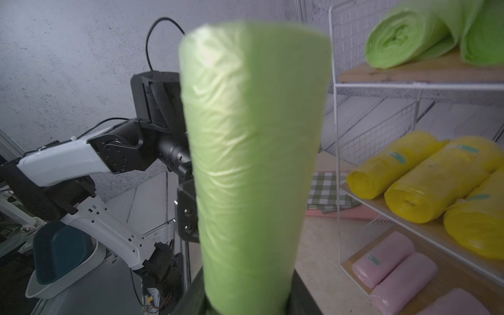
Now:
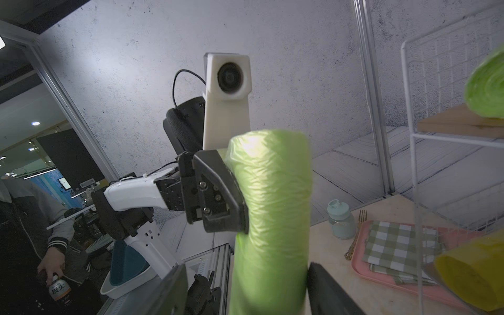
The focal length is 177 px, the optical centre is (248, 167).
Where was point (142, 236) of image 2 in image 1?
[85, 212]
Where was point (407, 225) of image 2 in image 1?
[330, 172]
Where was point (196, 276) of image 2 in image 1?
[156, 244]
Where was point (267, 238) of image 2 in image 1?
moved
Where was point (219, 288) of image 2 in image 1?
[180, 254]
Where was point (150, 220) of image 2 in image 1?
[93, 194]
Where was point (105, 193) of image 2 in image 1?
[19, 166]
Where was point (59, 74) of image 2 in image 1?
out of view
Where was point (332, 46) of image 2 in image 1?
[272, 12]
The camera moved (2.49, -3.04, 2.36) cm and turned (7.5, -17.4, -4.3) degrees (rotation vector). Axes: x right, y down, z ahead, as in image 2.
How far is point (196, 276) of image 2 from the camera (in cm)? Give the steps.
In image 1: (156, 244)
Lens distortion: small, but non-square pixels can throw off triangulation
Depth ≈ 49.0 cm
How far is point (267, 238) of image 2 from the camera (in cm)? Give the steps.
In image 1: it moved, so can't triangulate
Depth ≈ 8.2 cm
